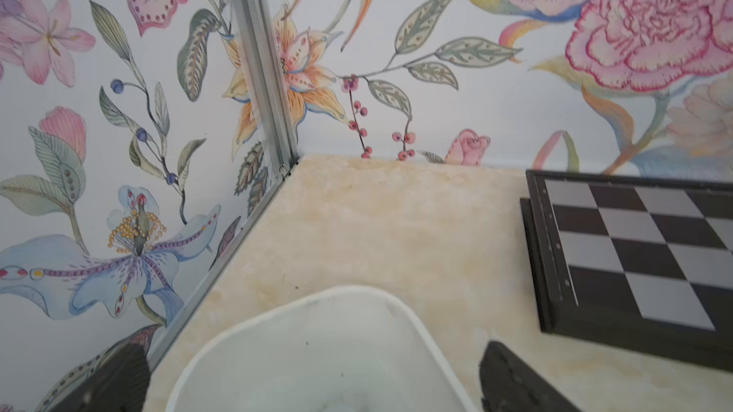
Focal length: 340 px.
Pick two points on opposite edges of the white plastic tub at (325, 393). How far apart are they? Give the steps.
Actual span ≈ 16.7 cm
Edges: (176, 383), (459, 383)
Span in pixels = 459 − 176 = 283 px
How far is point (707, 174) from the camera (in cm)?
37.6
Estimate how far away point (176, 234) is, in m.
0.382
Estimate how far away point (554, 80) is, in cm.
37.9
